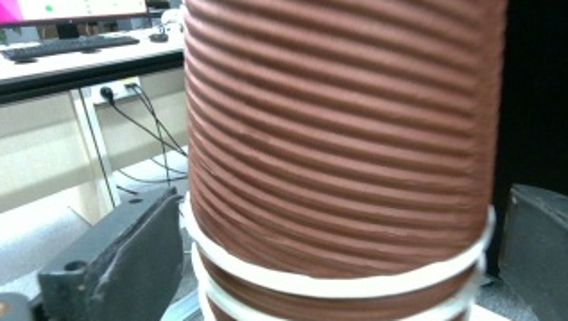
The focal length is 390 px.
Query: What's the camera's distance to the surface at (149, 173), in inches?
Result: 83.2 inches.
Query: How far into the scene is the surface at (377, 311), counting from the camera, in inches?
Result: 2.6 inches.
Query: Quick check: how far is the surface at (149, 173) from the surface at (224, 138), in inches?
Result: 85.2 inches.
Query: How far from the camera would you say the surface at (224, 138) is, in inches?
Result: 2.6 inches.
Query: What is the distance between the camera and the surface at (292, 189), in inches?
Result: 2.4 inches.
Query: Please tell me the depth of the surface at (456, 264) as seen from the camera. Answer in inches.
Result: 2.7 inches.
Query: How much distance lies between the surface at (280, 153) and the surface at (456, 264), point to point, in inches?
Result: 1.5 inches.
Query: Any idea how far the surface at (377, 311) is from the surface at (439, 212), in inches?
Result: 0.8 inches.
